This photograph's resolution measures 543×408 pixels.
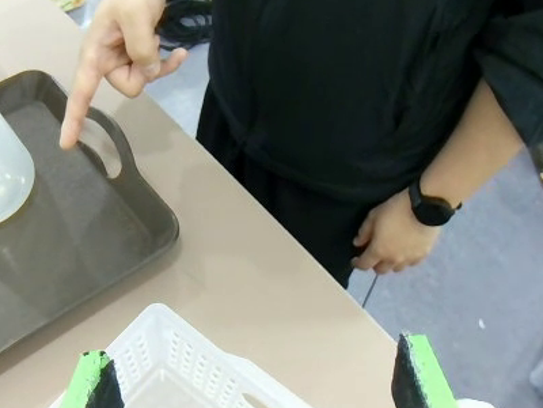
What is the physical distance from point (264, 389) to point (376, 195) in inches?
12.48

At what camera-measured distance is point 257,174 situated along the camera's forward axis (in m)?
0.627

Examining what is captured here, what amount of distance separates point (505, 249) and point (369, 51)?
1553 millimetres

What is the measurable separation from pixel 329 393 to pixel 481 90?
30.3 centimetres

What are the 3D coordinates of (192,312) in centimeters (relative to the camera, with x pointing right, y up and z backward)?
(-6.4, -8.7, -38.7)

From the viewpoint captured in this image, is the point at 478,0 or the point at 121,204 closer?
the point at 478,0

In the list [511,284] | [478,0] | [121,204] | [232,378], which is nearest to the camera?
[232,378]

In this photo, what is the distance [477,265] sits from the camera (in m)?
1.640

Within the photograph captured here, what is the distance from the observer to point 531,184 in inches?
78.22

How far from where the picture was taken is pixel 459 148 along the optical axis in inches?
18.10

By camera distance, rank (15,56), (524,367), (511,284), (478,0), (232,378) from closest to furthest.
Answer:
(232,378), (478,0), (15,56), (524,367), (511,284)

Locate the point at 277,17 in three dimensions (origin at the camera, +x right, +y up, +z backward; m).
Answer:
(0.007, 0.176, -0.441)

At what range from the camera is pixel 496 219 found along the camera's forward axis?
1.795 meters

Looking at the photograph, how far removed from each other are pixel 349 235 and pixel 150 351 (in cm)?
35.6

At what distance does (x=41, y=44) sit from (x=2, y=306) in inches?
14.60

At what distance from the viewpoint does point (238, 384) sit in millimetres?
298

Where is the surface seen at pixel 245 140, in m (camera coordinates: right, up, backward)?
(-0.031, 0.075, -0.578)

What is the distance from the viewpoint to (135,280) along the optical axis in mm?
395

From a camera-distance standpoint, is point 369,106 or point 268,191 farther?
point 268,191

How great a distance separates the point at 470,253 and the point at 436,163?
1.316 m

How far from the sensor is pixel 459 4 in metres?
0.370

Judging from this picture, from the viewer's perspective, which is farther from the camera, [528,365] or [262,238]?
[528,365]

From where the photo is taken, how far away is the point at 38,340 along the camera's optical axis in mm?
346
